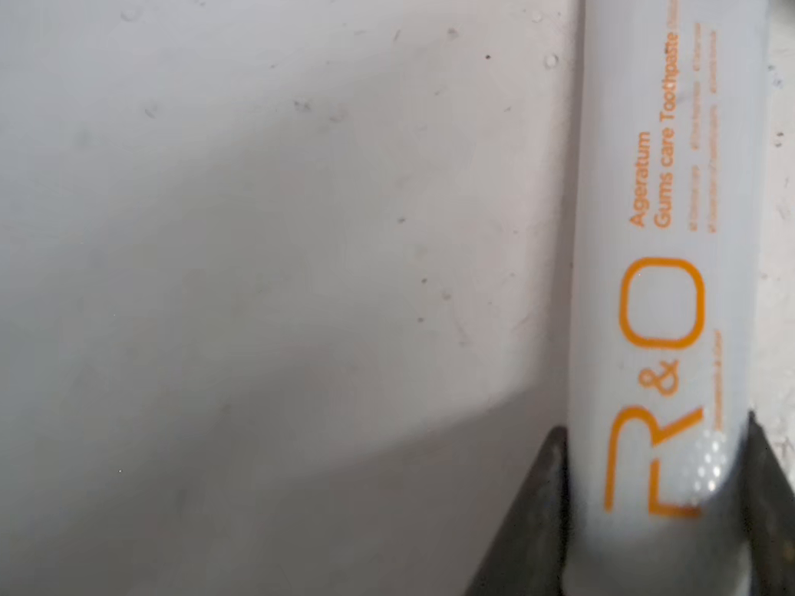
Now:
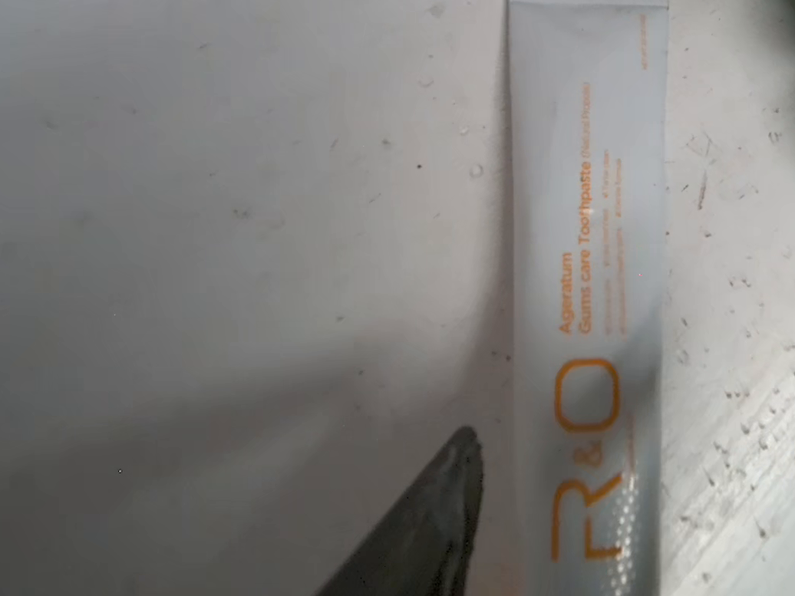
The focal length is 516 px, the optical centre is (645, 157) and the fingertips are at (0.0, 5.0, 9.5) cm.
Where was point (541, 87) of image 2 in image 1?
out of view
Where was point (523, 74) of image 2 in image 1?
out of view
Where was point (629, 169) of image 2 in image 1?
[726, 43]
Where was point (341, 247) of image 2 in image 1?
[404, 143]
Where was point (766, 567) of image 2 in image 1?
out of view
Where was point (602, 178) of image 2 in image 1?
[691, 50]
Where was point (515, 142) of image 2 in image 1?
[594, 22]
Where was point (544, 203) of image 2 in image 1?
[619, 81]
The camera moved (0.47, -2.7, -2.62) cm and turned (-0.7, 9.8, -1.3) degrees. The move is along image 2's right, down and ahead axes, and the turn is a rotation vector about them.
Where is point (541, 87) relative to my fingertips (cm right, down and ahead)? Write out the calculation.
In image 1: out of view, so can't triangulate
Depth ≈ 14.6 cm
Right of the camera ≈ -2.9 cm
Down from the camera ≈ -1.8 cm
Offset = (right, down, depth) − fingertips = (-2.9, -1.8, 14.6) − (0.0, 5.0, 9.5) = (-2.9, -6.8, 5.1) cm
Would closing now pinch that exact spot? no
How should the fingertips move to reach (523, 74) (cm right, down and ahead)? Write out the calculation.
In image 1: out of view, so can't triangulate
Depth ≈ 14.7 cm
Right of the camera ≈ -3.5 cm
Down from the camera ≈ -2.2 cm
Offset = (right, down, depth) − fingertips = (-3.5, -2.2, 14.7) − (0.0, 5.0, 9.5) = (-3.5, -7.2, 5.2) cm
Would closing now pinch that exact spot? no
